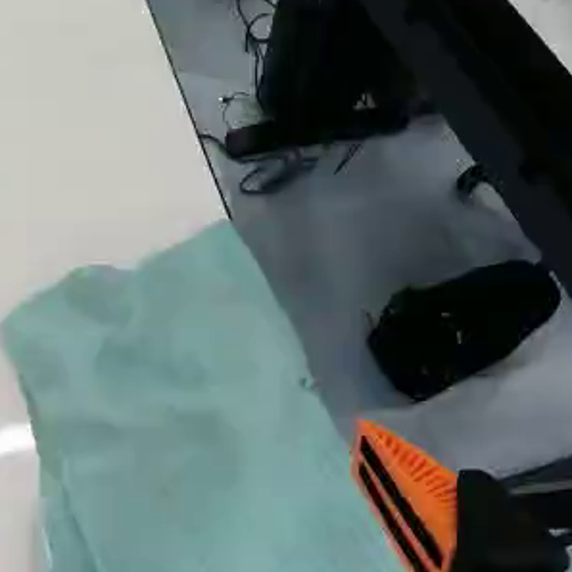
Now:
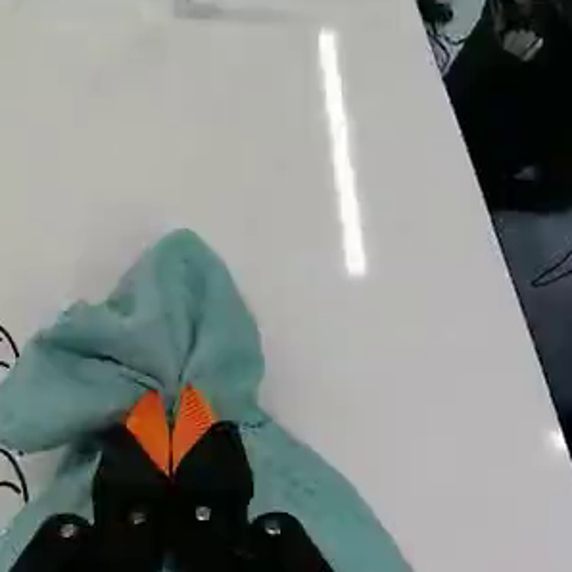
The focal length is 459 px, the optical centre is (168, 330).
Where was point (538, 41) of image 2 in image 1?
out of view
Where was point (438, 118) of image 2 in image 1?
[136, 15]
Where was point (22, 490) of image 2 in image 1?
out of view
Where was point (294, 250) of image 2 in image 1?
[19, 122]
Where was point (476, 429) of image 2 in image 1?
[159, 214]
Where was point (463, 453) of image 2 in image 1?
[149, 231]
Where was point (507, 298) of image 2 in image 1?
[185, 127]
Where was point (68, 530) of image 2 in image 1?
on the gripper
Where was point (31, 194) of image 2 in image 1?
out of view
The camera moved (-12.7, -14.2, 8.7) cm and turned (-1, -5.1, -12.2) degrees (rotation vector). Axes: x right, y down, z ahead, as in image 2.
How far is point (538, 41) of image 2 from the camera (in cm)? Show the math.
In image 1: out of view, so can't triangulate
Depth ≈ 91.9 cm
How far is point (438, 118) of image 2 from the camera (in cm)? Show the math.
In image 1: (136, 15)
Lens distortion: small
Corrected for the turn = (136, 15) rotated by (1, 5.1, 12.2) degrees = (246, 6)
Disparity in x = 246 − 438 = -192 px
Pixels from centre = 246 − 168 = 78 px
Depth = (focal length × move right − pixels from centre × move ahead) / disparity = (459 × (-12.7) − 78 × 8.7) / (-192) = (-5829.3 − 678.6) / (-192) = -6507.9 / (-192) = 33.9 cm
